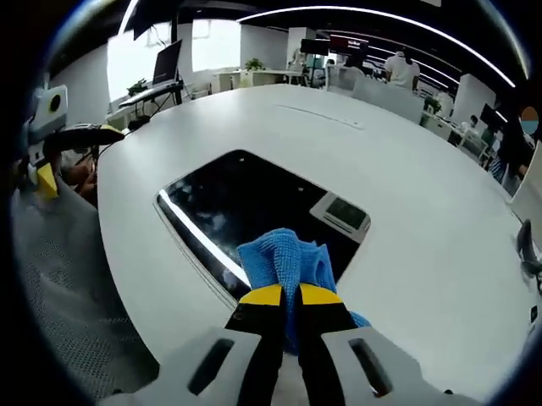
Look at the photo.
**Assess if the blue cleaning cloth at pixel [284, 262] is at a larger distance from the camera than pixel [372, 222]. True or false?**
False

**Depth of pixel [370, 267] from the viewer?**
14.2 cm

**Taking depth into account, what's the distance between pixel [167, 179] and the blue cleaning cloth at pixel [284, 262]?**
21.8 cm

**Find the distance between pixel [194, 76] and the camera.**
293.2 cm

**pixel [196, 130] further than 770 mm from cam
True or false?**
False

